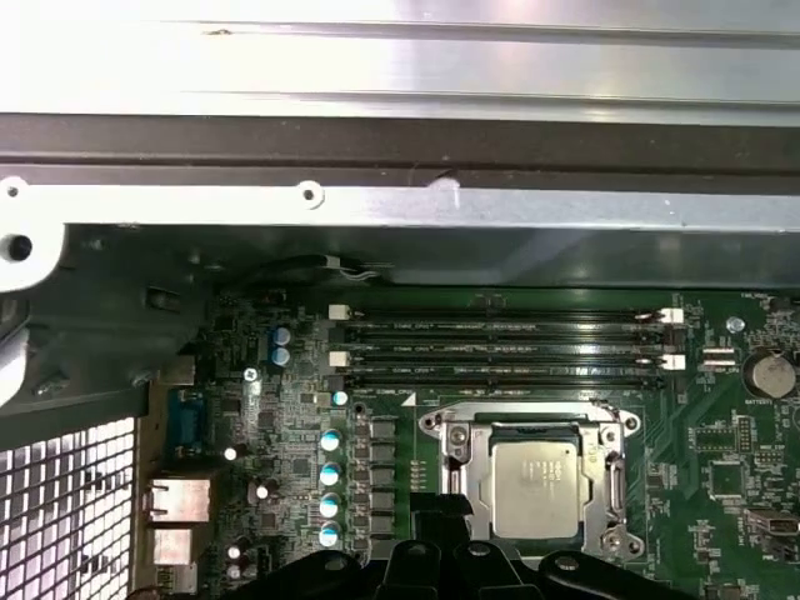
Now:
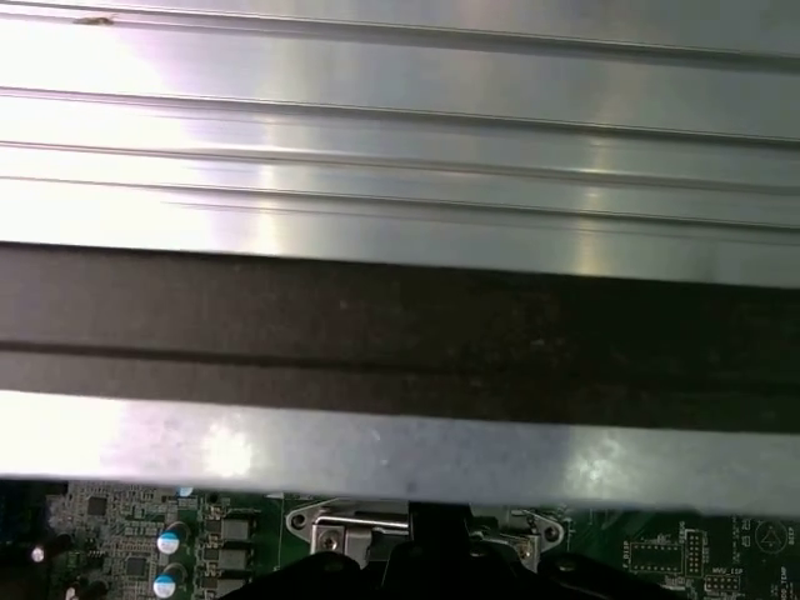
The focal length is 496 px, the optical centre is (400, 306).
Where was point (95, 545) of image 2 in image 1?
[266, 451]
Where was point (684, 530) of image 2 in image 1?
[736, 416]
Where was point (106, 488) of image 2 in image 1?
[272, 404]
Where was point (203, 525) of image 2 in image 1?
[352, 431]
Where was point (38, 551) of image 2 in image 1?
[229, 450]
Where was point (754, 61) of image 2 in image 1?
[768, 39]
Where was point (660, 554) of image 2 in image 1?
[718, 436]
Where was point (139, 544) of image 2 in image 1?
[301, 448]
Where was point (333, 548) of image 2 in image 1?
[462, 439]
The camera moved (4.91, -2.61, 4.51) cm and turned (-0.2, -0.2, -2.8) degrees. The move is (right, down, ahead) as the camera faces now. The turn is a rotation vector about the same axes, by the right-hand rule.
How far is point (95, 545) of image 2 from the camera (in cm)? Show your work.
Match in image 1: (266, 451)
Lens distortion: small
Corrected for the turn = (266, 451) rotated by (0.2, 0.2, 2.8) degrees = (261, 442)
Parallax in x = 261 - 95 = 166 px
Pixels from centre = 261 - 400 = -139 px
Depth = (focal length * move right - pixels from centre * move ahead) / parallax = (496 * 4.91 - (-139) * 4.51) / 166 = (2435.36 - (-626.89)) / 166 = 3062.25 / 166 = 18.4 cm
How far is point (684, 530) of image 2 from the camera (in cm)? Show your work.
Match in image 1: (736, 416)
Lens distortion: small
Corrected for the turn = (736, 416) rotated by (0.2, 0.2, 2.8) degrees = (733, 431)
Parallax in y = 431 - 530 = -99 px
Pixels from centre = 431 - 306 = 125 px
Depth = (focal length * move down - pixels from centre * move ahead) / parallax = (496 * (-2.61) - 125 * 4.51) / (-99) = (-1294.56 - 563.75) / (-99) = -1858.31 / (-99) = 18.8 cm
